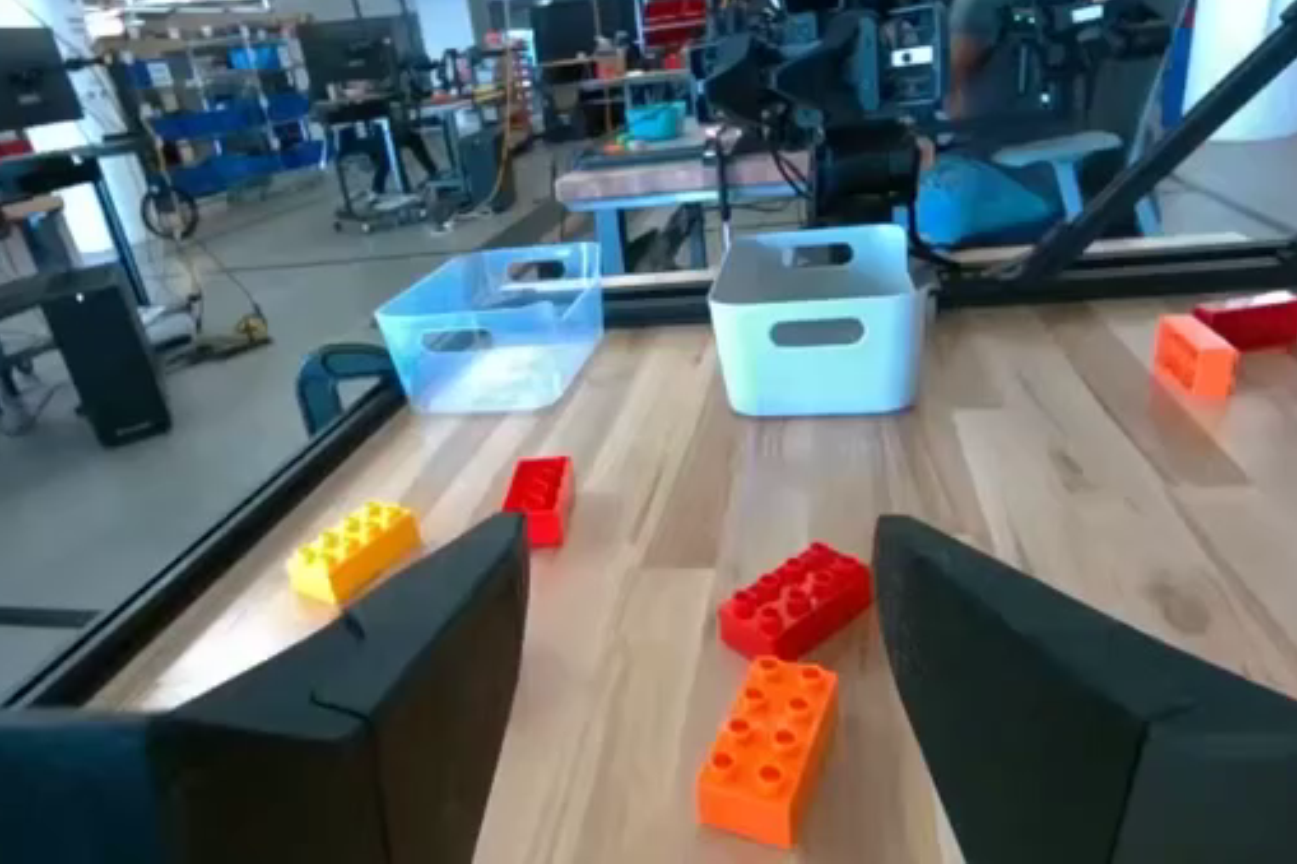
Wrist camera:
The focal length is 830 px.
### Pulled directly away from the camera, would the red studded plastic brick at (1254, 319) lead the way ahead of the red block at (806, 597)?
Yes

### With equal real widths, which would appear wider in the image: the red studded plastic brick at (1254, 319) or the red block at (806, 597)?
The red block

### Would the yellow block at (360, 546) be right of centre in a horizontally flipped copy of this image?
Yes

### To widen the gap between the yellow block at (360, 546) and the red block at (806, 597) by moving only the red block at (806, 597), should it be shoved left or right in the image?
Right

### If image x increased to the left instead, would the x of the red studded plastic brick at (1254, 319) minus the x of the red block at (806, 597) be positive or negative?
Negative

